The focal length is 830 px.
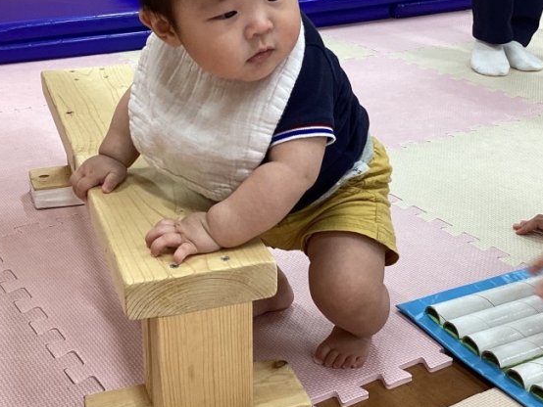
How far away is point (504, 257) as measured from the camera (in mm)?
1391

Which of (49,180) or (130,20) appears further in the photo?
(130,20)

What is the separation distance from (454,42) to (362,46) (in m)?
0.33

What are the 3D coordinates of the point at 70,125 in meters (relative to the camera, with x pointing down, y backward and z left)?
(-0.12, -1.34, 0.32)

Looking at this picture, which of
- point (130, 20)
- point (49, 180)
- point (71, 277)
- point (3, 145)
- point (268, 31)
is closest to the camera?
point (268, 31)

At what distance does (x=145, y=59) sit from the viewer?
1122 mm

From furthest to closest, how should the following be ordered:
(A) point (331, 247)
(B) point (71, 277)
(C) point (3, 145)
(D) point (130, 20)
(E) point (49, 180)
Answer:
1. (D) point (130, 20)
2. (C) point (3, 145)
3. (E) point (49, 180)
4. (B) point (71, 277)
5. (A) point (331, 247)

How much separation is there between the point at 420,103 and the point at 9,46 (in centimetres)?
127

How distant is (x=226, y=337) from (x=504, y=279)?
57 centimetres

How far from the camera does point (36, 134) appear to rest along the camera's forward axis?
2.00 meters

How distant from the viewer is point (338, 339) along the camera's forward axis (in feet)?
3.74

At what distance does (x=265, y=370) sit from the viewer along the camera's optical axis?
106cm

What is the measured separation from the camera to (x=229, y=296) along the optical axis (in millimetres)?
880

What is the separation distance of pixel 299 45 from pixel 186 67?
0.52 feet

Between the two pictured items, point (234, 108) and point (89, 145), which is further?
point (89, 145)

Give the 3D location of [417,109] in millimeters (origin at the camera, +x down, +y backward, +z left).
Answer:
(-245, -2132, -377)

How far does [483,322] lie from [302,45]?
0.48m

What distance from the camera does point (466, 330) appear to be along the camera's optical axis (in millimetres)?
1154

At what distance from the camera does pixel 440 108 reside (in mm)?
2140

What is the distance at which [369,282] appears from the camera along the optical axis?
1.06 meters

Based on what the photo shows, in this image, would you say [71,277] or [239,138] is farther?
[71,277]

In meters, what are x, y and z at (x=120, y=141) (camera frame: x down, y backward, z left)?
(-0.09, -1.16, 0.21)

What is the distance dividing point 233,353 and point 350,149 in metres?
0.33
